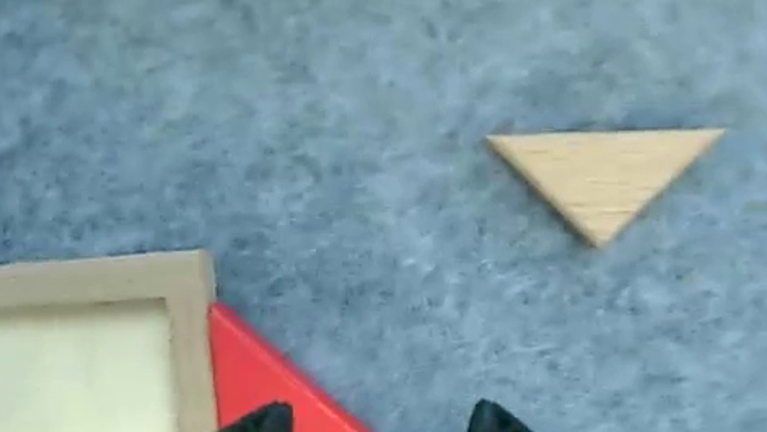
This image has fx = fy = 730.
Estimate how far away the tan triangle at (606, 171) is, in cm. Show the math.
Actual span ≈ 2.3 cm
Opposite edges: (605, 133), (608, 242)
Span in pixels = √((608 − 605)² + (242 − 133)²) = 109 px
Distance from the camera = focal length × actual span / span in pixels = 730 × 2.3 / 109 = 15.4 cm
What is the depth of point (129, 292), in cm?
17.1
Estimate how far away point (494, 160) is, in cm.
16.5
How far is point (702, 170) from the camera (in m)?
0.160
